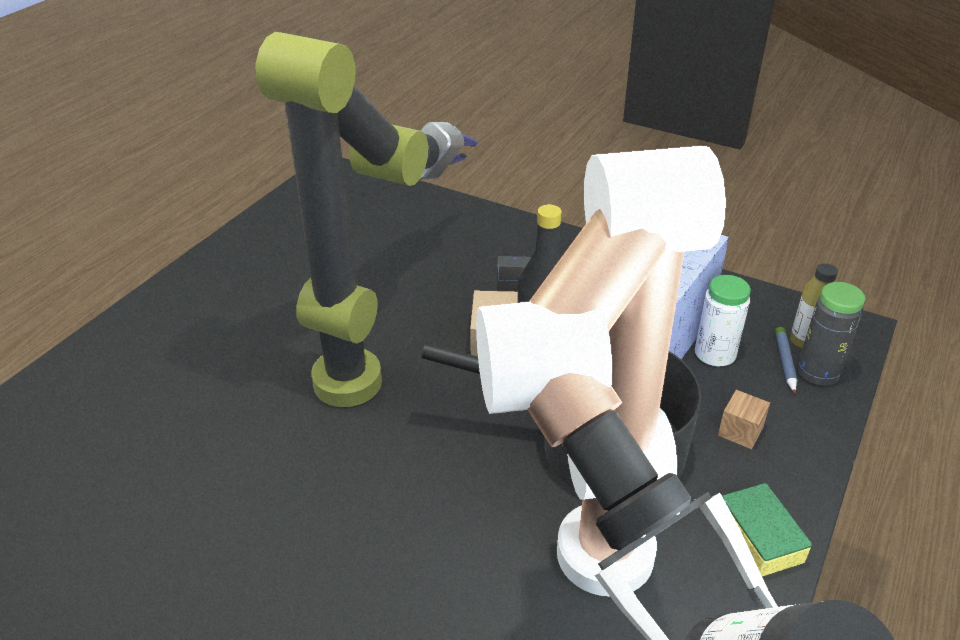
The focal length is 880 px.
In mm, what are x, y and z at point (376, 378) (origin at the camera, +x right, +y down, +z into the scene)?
(-150, 85, 1280)

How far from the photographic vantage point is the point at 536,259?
1.16 meters

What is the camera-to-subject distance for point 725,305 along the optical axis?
126.5 centimetres

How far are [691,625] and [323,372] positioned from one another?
61.0 cm

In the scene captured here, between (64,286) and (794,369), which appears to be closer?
(794,369)

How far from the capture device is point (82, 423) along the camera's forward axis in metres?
1.26

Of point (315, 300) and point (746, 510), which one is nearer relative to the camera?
point (746, 510)

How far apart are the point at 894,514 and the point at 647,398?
1.71m

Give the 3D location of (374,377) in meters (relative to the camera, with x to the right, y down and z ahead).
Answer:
(-0.153, 0.083, 1.278)

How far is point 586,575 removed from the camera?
1.02 metres

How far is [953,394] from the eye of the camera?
8.524 ft

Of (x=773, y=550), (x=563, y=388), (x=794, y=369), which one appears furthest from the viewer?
(x=794, y=369)

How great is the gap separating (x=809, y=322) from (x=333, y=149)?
2.504 ft

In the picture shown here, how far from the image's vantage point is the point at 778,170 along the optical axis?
3.60 m

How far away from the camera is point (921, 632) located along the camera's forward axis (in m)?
2.01

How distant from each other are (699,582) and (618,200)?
0.55 meters

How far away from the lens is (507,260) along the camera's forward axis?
140.5 cm
